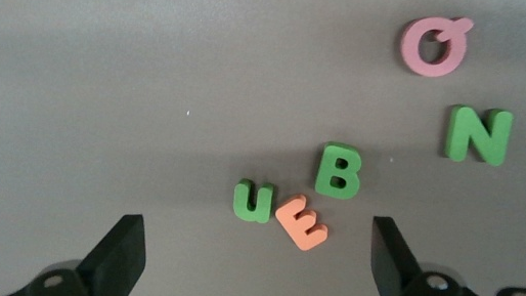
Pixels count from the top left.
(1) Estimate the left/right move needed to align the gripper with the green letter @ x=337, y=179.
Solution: Right by 1.7 inches
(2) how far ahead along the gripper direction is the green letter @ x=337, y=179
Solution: 3.0 inches
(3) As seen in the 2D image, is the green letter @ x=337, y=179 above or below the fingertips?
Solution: Above
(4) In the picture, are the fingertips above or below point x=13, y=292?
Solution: Above
